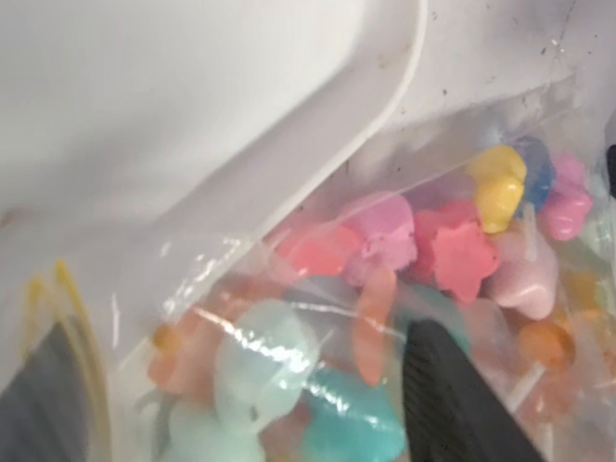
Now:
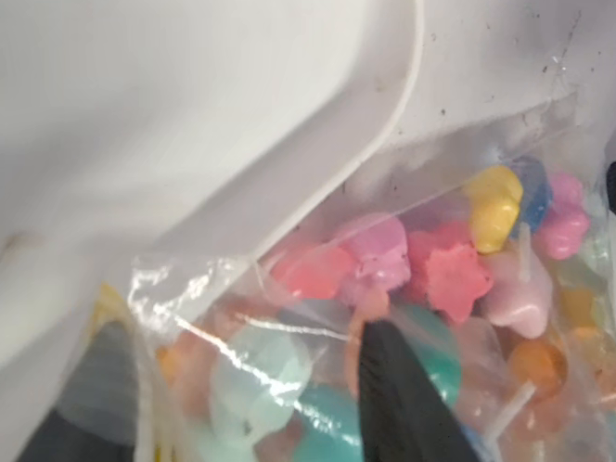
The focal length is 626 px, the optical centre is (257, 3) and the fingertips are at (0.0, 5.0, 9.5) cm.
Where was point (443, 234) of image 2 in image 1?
[449, 213]
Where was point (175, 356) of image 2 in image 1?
[177, 336]
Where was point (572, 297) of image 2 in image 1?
[577, 279]
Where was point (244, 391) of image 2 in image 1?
[251, 374]
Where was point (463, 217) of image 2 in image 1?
[468, 196]
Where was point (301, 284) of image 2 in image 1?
[307, 262]
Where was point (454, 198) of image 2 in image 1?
[458, 178]
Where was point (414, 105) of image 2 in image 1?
[416, 84]
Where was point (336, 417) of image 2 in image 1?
[346, 398]
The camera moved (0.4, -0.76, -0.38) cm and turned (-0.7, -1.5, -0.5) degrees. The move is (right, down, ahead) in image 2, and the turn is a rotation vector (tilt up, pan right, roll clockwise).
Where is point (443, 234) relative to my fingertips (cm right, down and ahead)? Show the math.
In image 1: (449, 213)
Lens distortion: small
Corrected for the turn = (449, 213) rotated by (0.7, 1.5, 0.5) degrees = (464, 208)
Shift in y = 208 - 234 = -26 px
Pixels from centre = 208 - 3 = 205 px
Depth = (focal length · move down - pixels from centre · move ahead) / shift = (626 · (-0.76) - 205 · (-0.38)) / (-26) = (-475.76 - (-77.9)) / (-26) = -397.86 / (-26) = 15.3 cm
Right of the camera ≈ 4.6 cm
Down from the camera ≈ 5.3 cm
Offset = (right, down, depth) - fingertips = (4.6, 5.3, 15.3) - (0.0, 5.0, 9.5) = (4.6, 0.3, 5.8) cm
Between the fingers? no
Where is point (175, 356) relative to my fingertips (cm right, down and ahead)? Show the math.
In image 1: (177, 336)
Lens distortion: small
Corrected for the turn = (177, 336) rotated by (0.7, 1.5, 0.5) degrees = (191, 325)
Shift in y = 325 - 356 = -31 px
Pixels from centre = 325 - 3 = 322 px
Depth = (focal length · move down - pixels from centre · move ahead) / shift = (626 · (-0.76) - 322 · (-0.38)) / (-31) = (-475.76 - (-122.36)) / (-31) = -353.4 / (-31) = 11.4 cm
Right of the camera ≈ -1.5 cm
Down from the camera ≈ 6.0 cm
Offset = (right, down, depth) - fingertips = (-1.5, 6.0, 11.4) - (0.0, 5.0, 9.5) = (-1.5, 1.0, 1.9) cm
Between the fingers? maybe
